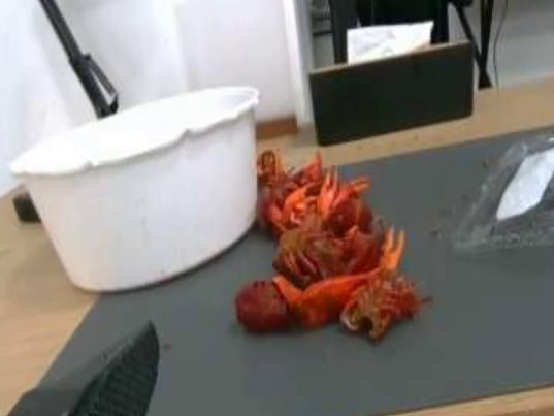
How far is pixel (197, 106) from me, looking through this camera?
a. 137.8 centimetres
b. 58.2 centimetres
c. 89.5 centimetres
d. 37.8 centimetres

b.

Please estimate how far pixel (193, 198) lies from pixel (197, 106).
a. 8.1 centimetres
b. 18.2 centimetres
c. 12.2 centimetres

b.

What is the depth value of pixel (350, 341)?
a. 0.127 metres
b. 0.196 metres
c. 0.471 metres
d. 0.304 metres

d.

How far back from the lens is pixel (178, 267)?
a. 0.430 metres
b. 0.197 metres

a.

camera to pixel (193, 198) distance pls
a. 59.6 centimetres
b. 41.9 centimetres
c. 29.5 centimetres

b.

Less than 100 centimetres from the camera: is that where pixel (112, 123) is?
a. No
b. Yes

b.

